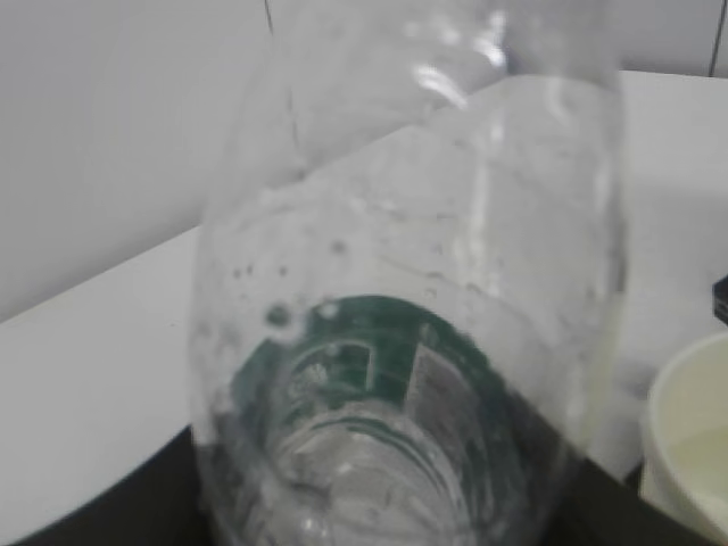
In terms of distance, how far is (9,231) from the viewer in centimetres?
36.1

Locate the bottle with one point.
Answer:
(399, 340)

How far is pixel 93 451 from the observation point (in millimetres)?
255

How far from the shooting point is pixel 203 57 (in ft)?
1.39

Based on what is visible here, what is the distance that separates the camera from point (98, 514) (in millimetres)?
70

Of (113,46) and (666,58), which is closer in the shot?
(113,46)

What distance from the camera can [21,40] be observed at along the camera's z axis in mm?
335

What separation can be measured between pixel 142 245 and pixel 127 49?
14.1cm

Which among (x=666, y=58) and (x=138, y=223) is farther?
(x=666, y=58)

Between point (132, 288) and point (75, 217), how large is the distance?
6.6cm

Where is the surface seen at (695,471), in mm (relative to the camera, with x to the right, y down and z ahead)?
(124, 81, 212)

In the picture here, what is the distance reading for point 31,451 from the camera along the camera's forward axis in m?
0.26

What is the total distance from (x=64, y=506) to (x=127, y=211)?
234 mm

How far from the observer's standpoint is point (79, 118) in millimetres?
372

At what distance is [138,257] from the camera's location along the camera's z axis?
0.41 m

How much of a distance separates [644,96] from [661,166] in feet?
0.64

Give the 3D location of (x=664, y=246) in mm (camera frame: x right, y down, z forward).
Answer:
(189, -5, 354)

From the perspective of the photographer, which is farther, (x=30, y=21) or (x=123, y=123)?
(x=123, y=123)
